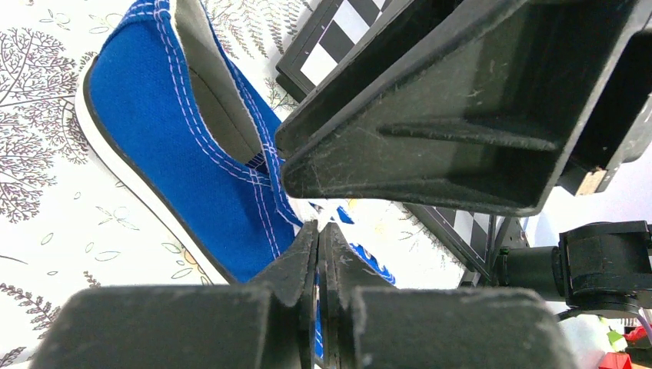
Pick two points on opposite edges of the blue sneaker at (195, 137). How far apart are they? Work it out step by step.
Physical span ≈ 7.3 cm
Edges: (126, 185), (259, 95)
Apparent span = √((259 − 126)² + (185 − 95)²) = 161 px
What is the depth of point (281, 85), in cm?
24.3
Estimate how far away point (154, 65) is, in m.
0.12
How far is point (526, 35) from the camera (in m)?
0.08
